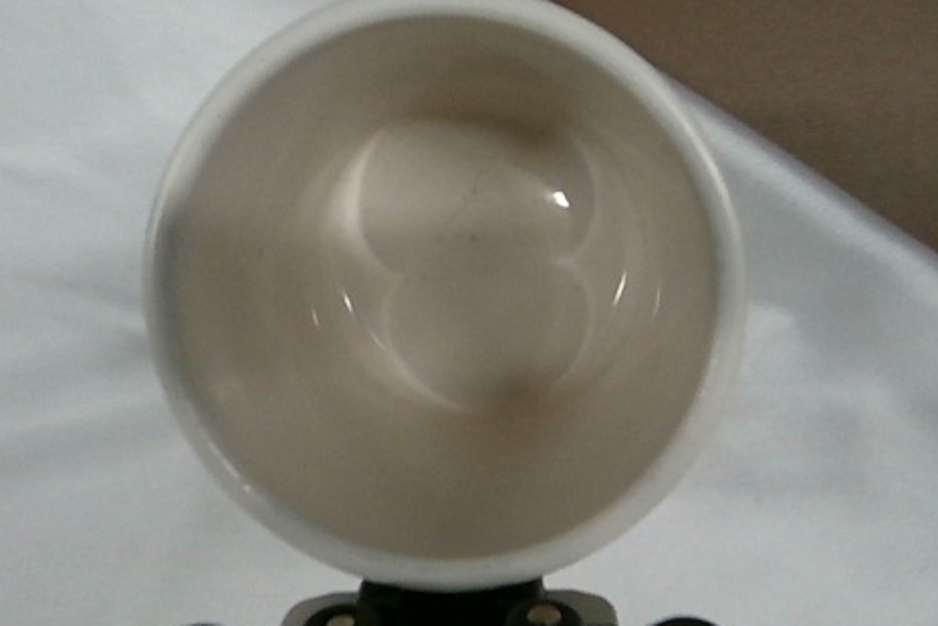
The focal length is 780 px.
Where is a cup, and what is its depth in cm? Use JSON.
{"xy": [442, 255], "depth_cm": 19.8}
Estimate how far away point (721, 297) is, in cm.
14.4
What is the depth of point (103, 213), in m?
0.33
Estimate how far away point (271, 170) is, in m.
0.15
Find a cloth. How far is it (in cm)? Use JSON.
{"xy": [914, 513], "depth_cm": 31.8}
